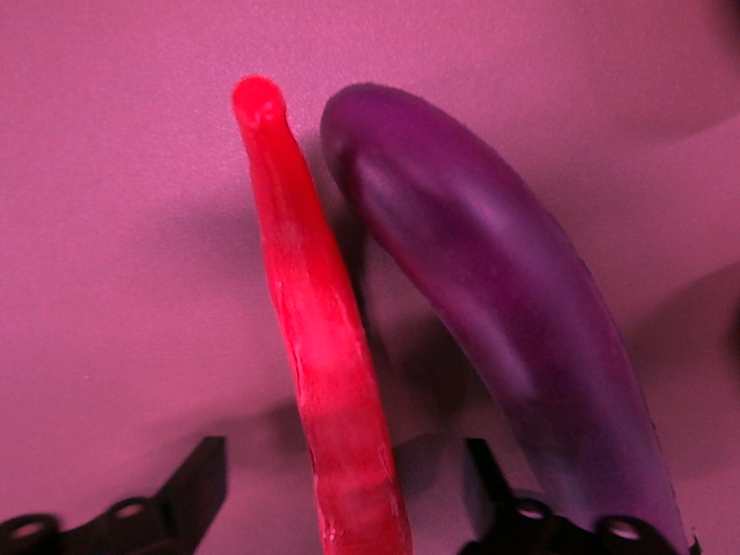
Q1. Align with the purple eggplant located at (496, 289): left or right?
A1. right

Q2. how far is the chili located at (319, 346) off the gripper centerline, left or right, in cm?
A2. left 0.4 cm

